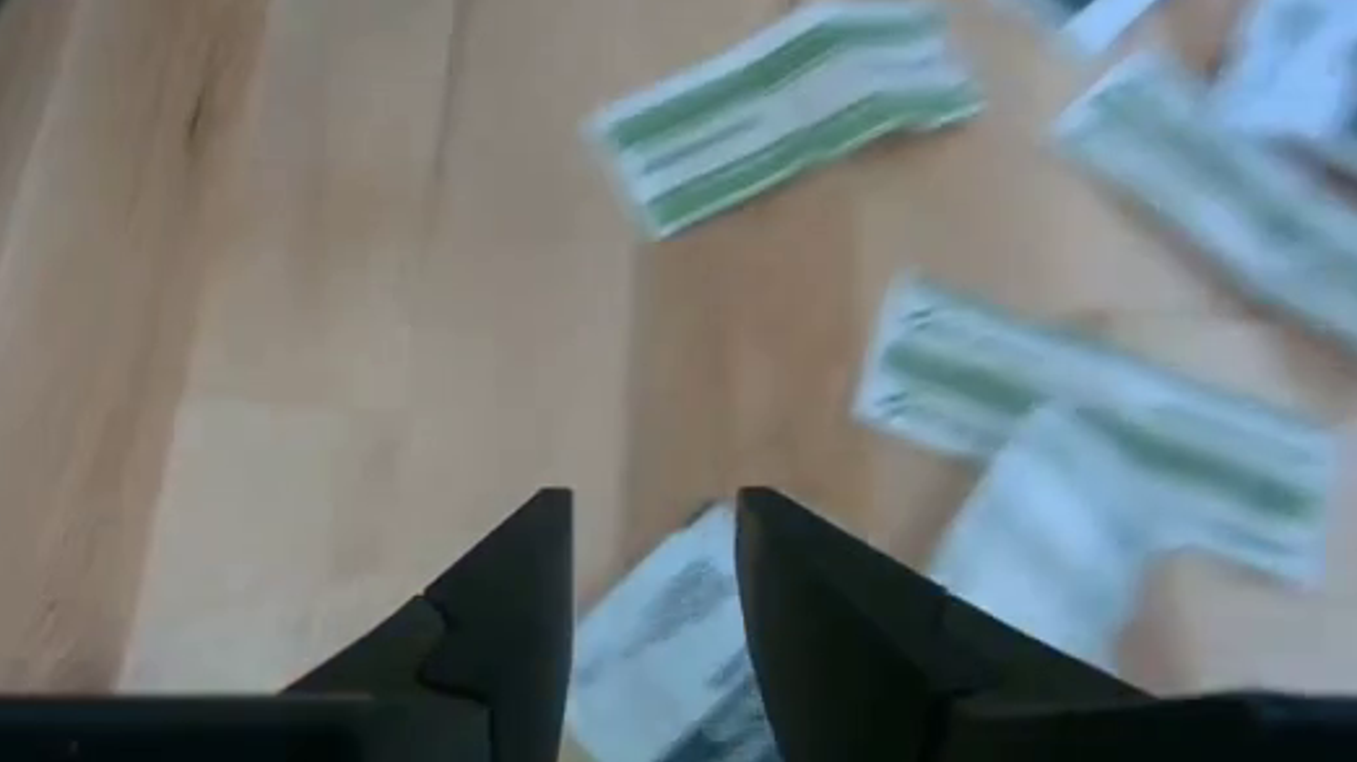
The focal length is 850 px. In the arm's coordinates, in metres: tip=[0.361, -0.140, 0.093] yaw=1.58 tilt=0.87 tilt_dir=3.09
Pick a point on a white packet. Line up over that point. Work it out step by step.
White packet: pixel (664, 690)
Spot straight below the gripper: (624, 621)
Gap right in the image: about 0.007 m
Gap up in the image: about -0.011 m
Image right, in the arm's axes = (cos(yaw), sin(yaw)) = (cos(1.58), sin(1.58)) = (-0.009, 1.000)
Image up, in the arm's axes = (-sin(yaw), cos(yaw)) = (-1.000, -0.009)
Move = gap right * image right + gap up * image up = 0.007 * (-0.009, 1.000) + (-0.011) * (-1.000, -0.009) = (0.011, 0.007) m
Target = tip + move = (0.361, -0.140) + (0.011, 0.007) = (0.372, -0.133) m
Length of the move = sqrt(0.011^2 + 0.007^2) = 0.013 m
Lined up already (within 0.02 m)? 0.013 < 0.02, so yes
